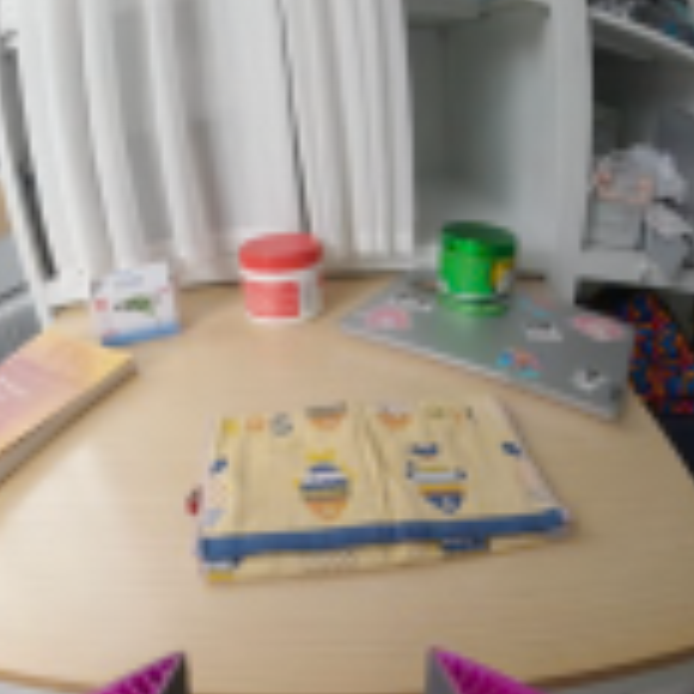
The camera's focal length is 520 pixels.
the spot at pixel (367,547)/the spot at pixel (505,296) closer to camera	spot at pixel (367,547)
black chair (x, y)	Not visible.
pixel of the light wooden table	(344,619)
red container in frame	Yes.
